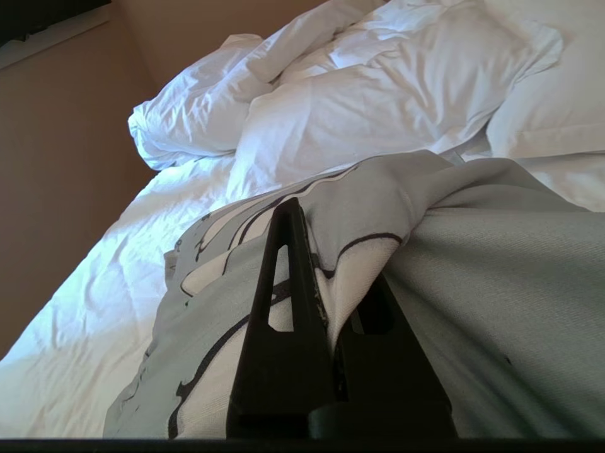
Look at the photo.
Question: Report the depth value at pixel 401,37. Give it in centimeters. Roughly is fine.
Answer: Close to 119 cm.

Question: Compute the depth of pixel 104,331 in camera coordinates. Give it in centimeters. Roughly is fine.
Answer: It's 81 cm away.

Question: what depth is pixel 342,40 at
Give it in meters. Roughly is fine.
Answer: About 1.40 m from the camera.

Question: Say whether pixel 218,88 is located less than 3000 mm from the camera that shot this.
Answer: Yes

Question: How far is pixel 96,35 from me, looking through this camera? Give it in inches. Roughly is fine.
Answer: About 89 in from the camera.

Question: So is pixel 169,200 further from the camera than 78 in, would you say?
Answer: No

